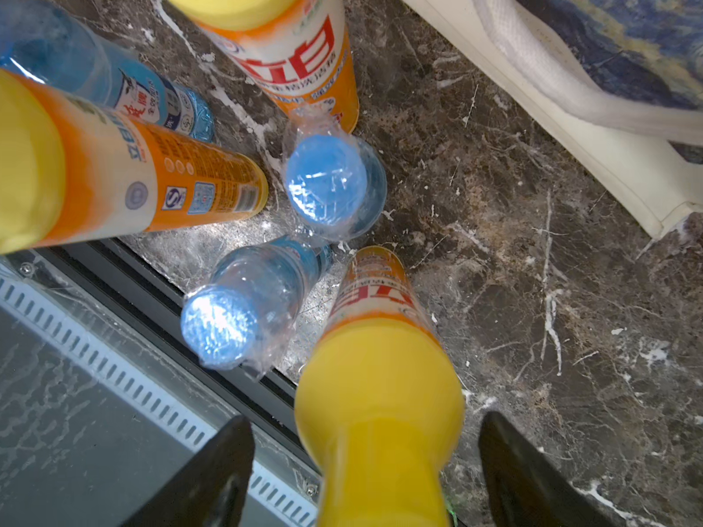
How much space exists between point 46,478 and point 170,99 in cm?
41.1

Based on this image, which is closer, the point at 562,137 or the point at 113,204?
the point at 113,204

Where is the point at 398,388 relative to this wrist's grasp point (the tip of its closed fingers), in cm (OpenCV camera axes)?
(0.7, -1.9, -1.8)

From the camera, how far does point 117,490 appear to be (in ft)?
1.12

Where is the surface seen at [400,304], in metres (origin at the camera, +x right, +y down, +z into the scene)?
(0.019, 0.015, 0.113)

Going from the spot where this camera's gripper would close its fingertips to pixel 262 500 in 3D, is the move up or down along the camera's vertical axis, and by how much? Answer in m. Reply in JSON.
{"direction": "down", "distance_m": 0.197}

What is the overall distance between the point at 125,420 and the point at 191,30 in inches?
14.33

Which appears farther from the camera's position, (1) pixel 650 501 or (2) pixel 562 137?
(1) pixel 650 501

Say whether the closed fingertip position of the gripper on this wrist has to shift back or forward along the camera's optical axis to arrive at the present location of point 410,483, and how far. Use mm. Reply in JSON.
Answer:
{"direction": "back", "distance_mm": 38}

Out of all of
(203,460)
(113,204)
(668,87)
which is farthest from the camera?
(668,87)

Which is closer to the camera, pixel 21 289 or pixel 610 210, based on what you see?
pixel 610 210

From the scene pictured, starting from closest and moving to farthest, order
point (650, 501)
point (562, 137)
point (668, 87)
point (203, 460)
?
point (203, 460)
point (668, 87)
point (562, 137)
point (650, 501)

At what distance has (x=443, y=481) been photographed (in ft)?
1.05

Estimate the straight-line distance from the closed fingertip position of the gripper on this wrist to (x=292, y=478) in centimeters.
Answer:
29.7

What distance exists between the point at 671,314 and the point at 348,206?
1.182 ft

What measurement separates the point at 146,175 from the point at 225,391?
252 millimetres

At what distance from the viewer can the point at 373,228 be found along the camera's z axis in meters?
0.28

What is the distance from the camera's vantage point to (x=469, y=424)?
0.31 metres

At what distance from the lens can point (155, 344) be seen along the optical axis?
312 mm

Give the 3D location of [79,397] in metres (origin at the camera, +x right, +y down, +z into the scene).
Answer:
(-0.285, 0.132, 0.325)

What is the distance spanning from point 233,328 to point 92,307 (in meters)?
0.28

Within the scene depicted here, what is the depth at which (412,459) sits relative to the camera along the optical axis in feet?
0.21

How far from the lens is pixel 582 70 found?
0.20 metres

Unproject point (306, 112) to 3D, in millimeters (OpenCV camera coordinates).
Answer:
(-23, -76, 159)

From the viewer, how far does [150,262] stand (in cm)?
29.8

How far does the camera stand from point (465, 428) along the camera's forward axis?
1.007 ft

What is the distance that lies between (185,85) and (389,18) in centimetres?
18.6
